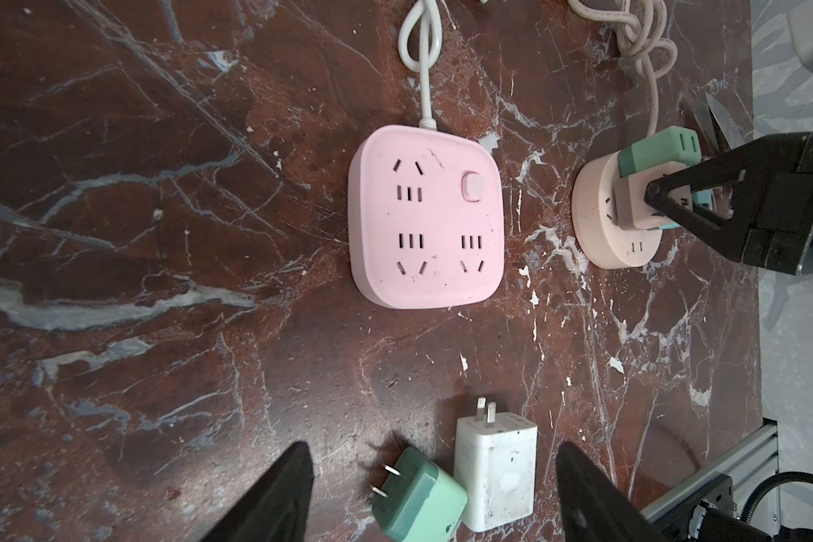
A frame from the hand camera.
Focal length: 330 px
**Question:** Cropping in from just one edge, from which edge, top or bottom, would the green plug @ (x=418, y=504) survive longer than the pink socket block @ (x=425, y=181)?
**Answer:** top

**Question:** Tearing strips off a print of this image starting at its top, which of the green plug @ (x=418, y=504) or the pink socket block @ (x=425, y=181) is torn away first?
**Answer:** the pink socket block

